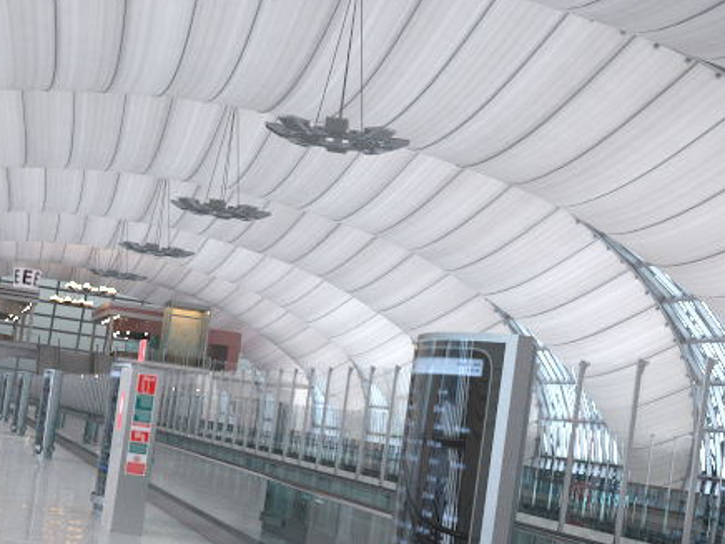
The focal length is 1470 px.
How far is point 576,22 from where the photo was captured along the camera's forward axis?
4378cm

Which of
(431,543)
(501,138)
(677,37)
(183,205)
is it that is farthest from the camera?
(183,205)

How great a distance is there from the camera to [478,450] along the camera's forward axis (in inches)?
222

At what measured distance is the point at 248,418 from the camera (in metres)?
23.4

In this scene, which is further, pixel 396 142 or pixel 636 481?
pixel 396 142

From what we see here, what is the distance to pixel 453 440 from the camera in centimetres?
576

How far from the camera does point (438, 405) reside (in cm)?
589

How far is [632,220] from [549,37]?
9.90 meters

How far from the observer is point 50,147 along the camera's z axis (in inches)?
2493

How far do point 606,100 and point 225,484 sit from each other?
3211 cm

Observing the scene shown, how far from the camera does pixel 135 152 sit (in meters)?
64.3

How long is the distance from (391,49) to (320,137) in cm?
601

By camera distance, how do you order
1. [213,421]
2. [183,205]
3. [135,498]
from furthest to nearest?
[183,205]
[213,421]
[135,498]

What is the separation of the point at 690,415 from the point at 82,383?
152ft

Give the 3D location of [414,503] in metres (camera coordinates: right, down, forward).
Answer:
(0.21, 0.93, 5.94)

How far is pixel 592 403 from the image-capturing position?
1114cm

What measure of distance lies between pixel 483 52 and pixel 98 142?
23.4m

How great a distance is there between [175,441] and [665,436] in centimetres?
1969

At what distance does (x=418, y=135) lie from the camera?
50697mm

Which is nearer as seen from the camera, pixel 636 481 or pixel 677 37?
pixel 636 481

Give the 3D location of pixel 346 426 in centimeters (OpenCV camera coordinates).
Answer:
(-19, 187, 1771)

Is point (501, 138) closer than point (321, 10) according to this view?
No

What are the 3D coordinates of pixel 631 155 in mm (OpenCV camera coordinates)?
(8589, -3692, 48418)
